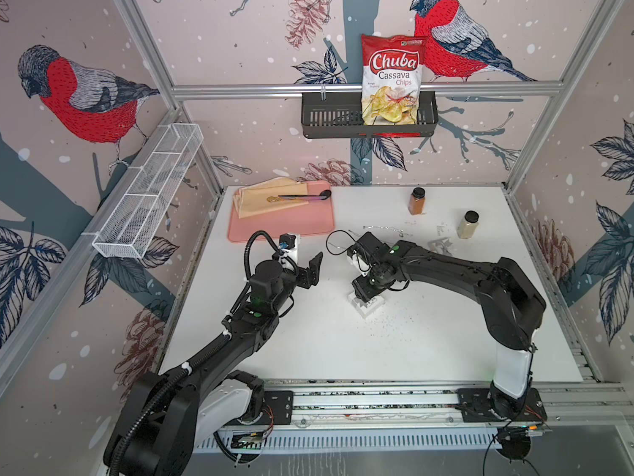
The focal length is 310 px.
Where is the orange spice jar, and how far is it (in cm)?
(417, 203), 110.4 cm
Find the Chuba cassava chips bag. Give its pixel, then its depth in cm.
(392, 65), 84.5 cm
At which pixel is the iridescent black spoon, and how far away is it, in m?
(326, 194), 1.187 m
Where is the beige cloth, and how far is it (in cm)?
(251, 201), 118.5 cm
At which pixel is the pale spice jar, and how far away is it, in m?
(466, 229), 1.024 m
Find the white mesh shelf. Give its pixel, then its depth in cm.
(148, 187), 80.1 cm
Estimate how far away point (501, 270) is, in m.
0.53
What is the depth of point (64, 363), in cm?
60.8
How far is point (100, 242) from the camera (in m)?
0.65
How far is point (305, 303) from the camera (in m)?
0.92
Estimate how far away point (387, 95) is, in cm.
88.0
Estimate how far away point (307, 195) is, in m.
1.20
